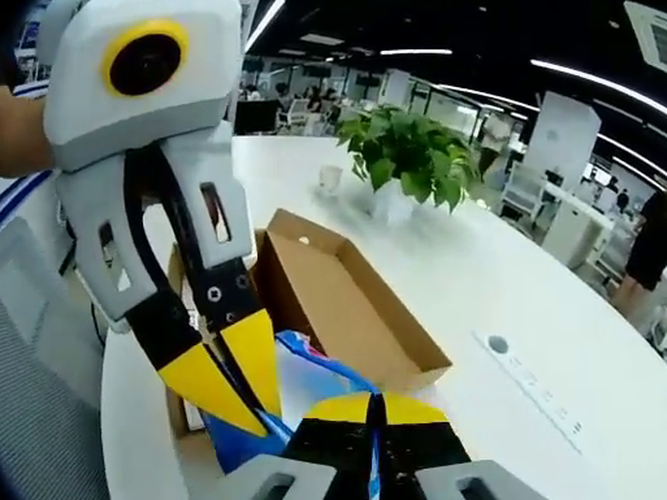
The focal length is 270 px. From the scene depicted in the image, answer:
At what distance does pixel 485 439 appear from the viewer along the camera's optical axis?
242mm

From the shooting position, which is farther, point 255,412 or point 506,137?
point 506,137

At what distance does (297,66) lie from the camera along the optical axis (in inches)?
210.22

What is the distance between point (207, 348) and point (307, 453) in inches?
2.06

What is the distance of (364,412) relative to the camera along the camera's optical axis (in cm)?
8.2

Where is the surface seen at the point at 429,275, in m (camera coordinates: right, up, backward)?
(0.196, -0.053, -0.539)

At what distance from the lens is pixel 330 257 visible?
1.619 feet

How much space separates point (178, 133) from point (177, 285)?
12.71 inches

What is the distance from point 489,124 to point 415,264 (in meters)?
5.718

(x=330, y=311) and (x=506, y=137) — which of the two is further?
(x=506, y=137)

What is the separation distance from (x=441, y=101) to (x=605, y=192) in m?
3.954

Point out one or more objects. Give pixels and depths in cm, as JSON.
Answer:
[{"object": "potted green plant", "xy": [415, 157], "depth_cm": 58.6}, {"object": "small white cup", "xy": [329, 177], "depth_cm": 78.7}, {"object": "round socket", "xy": [499, 347], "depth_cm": 38.2}, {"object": "open cardboard box", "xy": [349, 305], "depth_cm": 37.1}, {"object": "white table", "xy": [557, 320], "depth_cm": 45.2}]

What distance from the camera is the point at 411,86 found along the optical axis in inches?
209.63

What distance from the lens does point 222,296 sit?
97 millimetres

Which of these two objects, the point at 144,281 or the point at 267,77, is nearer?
the point at 144,281

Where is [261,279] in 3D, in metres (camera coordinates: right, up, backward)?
(-0.119, -0.048, -0.445)

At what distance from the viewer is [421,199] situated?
641mm

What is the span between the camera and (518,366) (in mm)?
344
